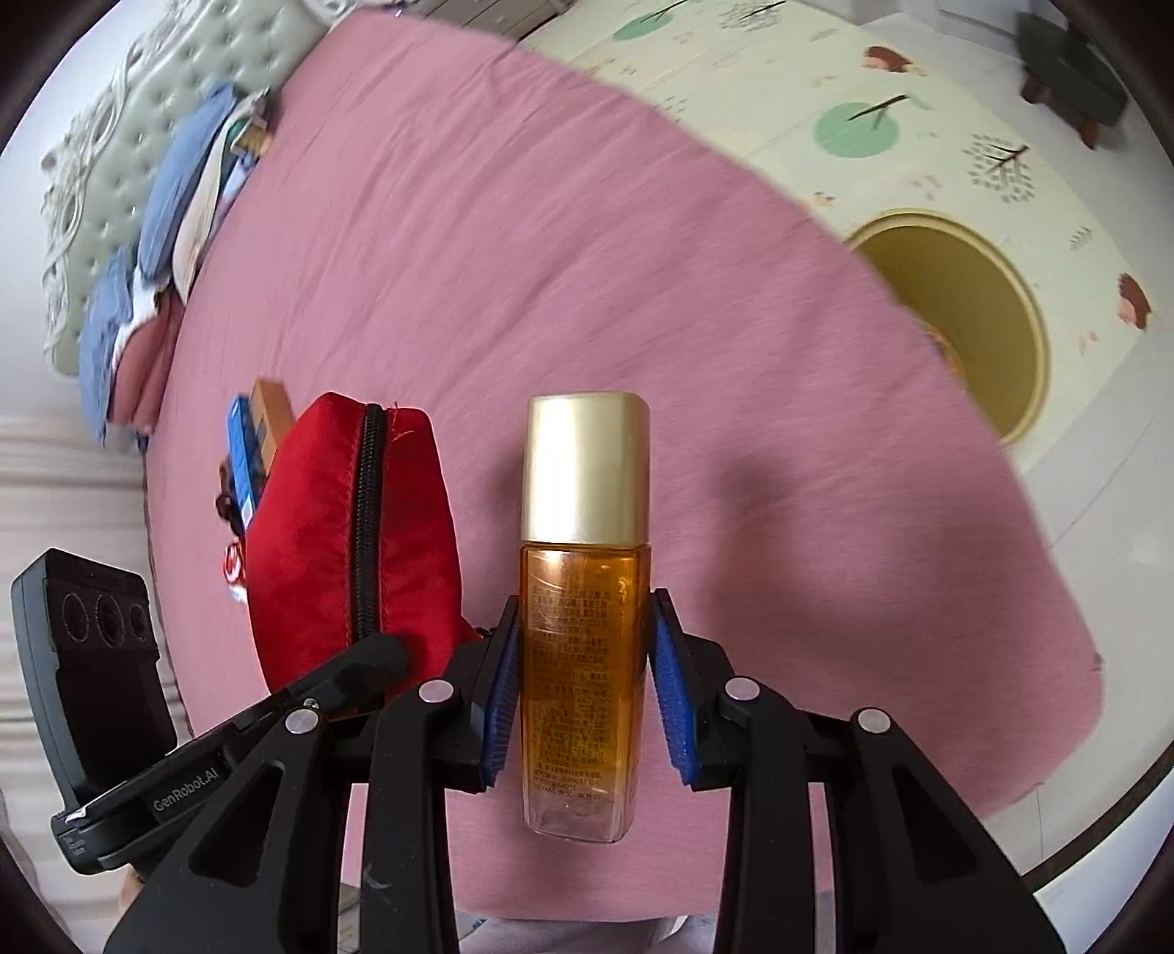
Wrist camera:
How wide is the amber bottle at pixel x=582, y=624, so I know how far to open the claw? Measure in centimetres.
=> 3.4 centimetres
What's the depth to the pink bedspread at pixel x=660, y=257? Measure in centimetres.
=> 21.4 centimetres
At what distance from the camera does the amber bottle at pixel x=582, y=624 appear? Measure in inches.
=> 4.2 inches
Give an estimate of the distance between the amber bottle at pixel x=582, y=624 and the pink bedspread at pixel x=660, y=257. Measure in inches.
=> 7.7 inches
